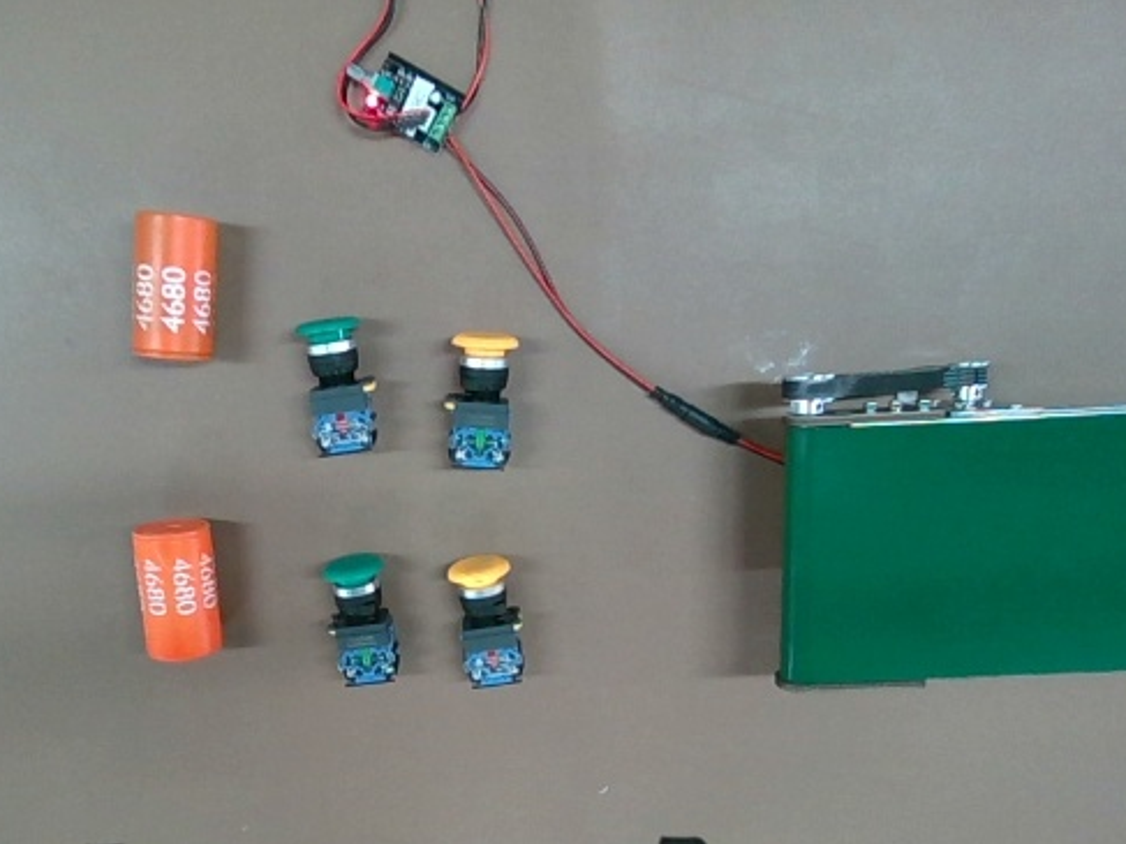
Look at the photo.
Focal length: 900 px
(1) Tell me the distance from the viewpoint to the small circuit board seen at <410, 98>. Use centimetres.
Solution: 49.9 centimetres.
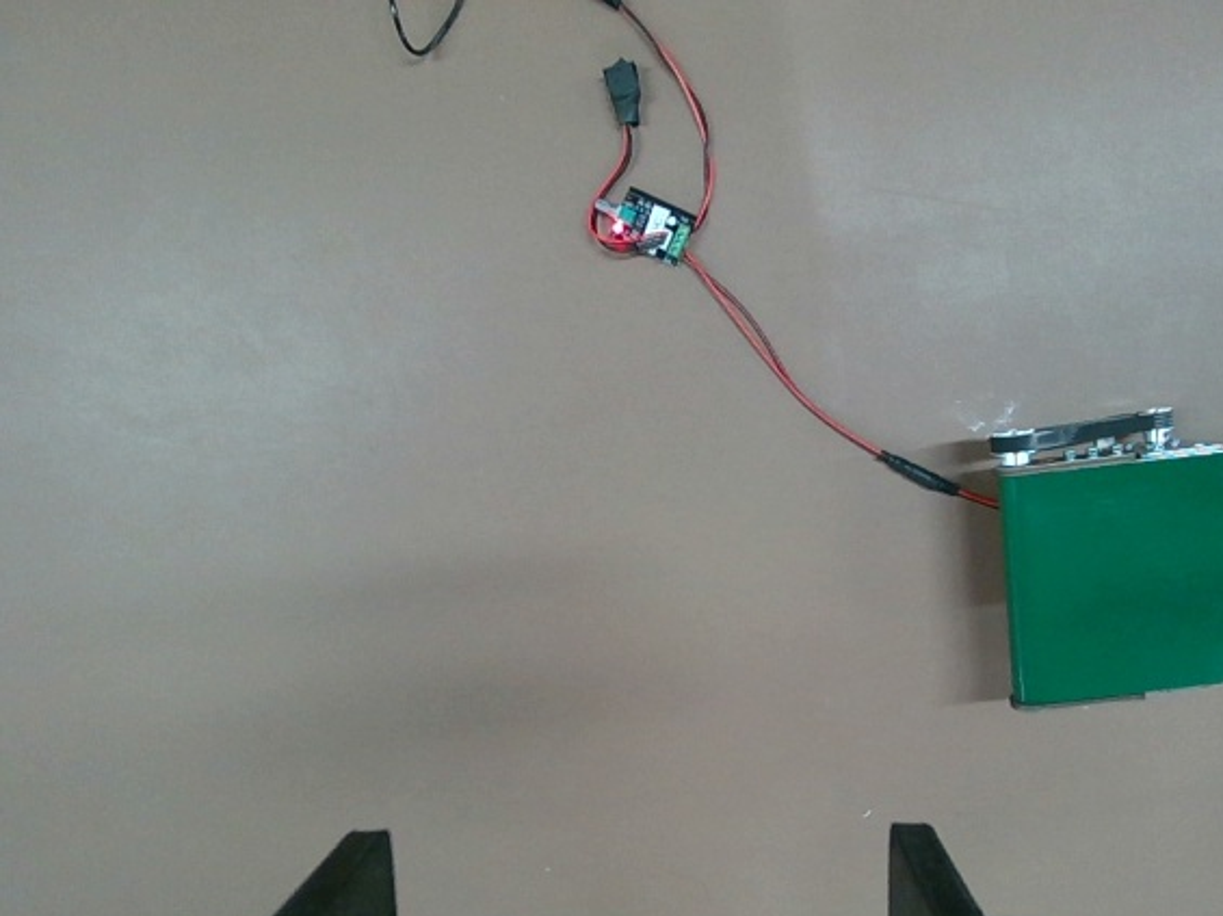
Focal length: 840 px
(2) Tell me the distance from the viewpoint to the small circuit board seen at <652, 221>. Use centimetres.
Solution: 54.8 centimetres.
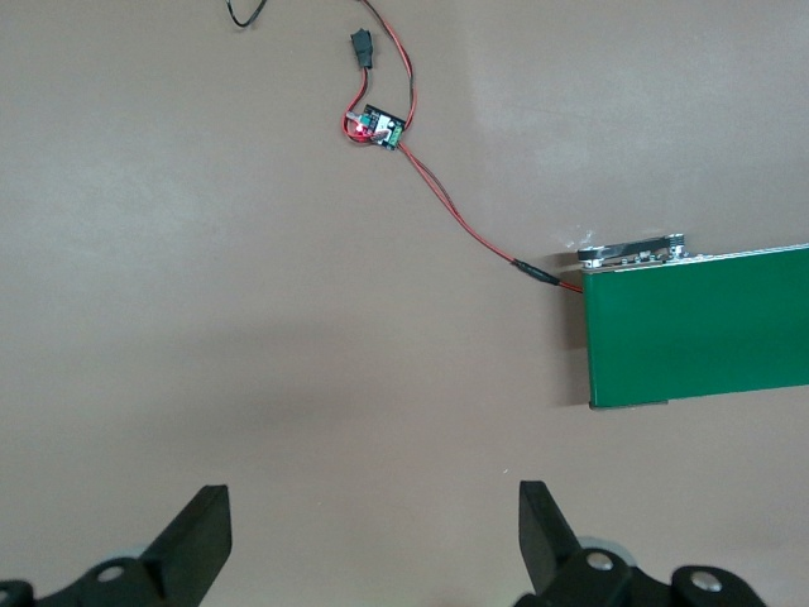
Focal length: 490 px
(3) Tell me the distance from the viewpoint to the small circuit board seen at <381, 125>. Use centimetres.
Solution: 54.6 centimetres.
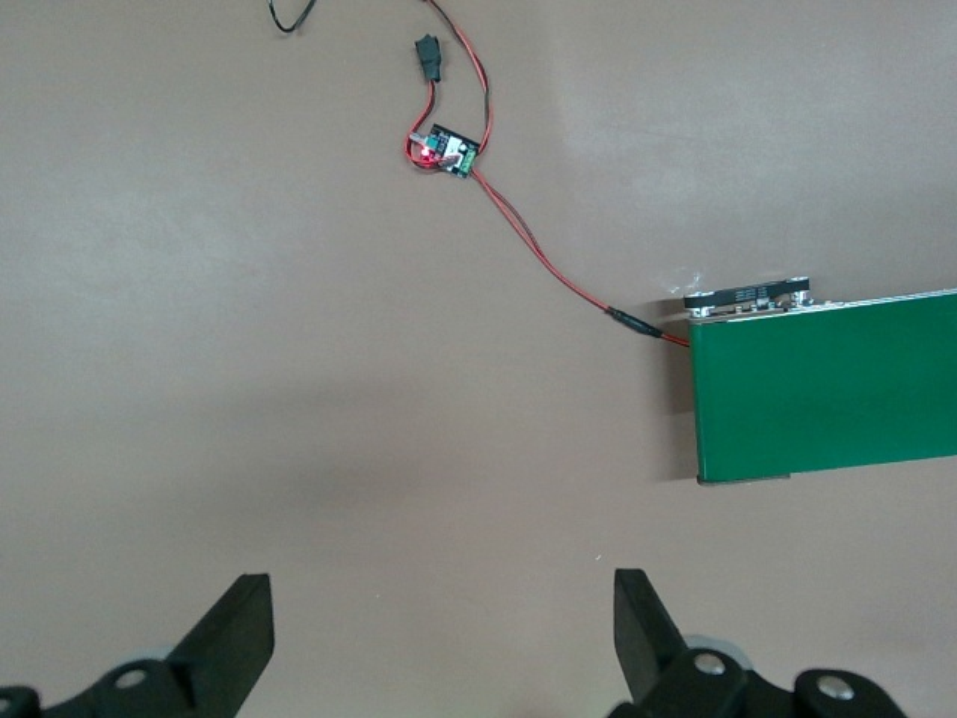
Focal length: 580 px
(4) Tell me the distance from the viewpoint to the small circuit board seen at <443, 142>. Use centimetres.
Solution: 54.6 centimetres.
